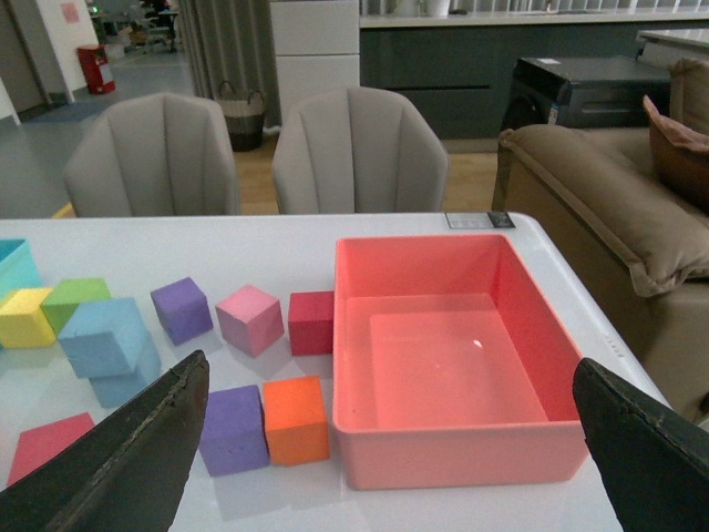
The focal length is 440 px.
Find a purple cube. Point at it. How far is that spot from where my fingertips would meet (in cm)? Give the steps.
Where the fingertips would meet: at (389, 370), depth: about 10.0 cm
Purple cube: at (233, 443), depth: about 42.0 cm
Ahead = object depth - fingertip depth = 42.0 - 10.0 = 32.0 cm
Right of the fingertips: about -12.4 cm
Down from the fingertips: about 14.2 cm
Straight-line distance = sqrt(ahead^2 + right^2 + down^2) = sqrt(32.0^2 + (-12.4)^2 + 14.2^2) = 37.1 cm
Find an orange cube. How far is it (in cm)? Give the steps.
Pixel: (294, 405)
Opposite edges: (289, 380), (301, 462)
Size in the image = sqrt((301 - 289)^2 + (462 - 380)^2) = 83 px
True size: about 8.3 cm
Distance = focal length * true size / size in the image = 440 * 8.3 / 83 = 44.0 cm
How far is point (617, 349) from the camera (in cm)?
59.2
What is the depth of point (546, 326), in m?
0.50
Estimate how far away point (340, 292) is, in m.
0.57
